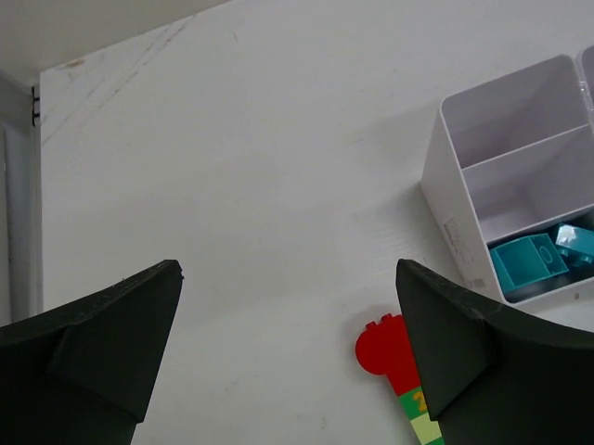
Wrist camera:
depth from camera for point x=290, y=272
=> About 370 mm.
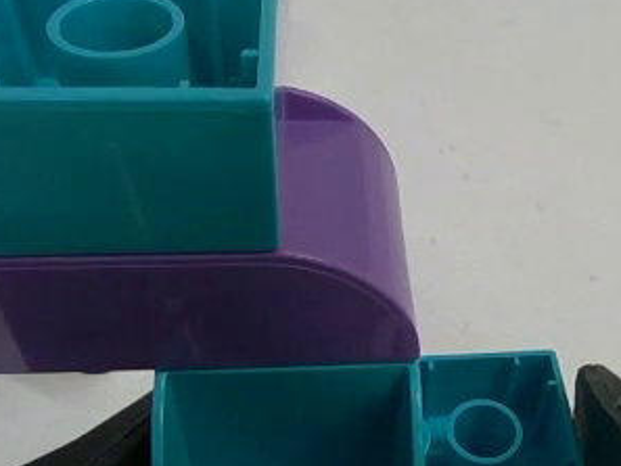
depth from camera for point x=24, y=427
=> About 343 mm.
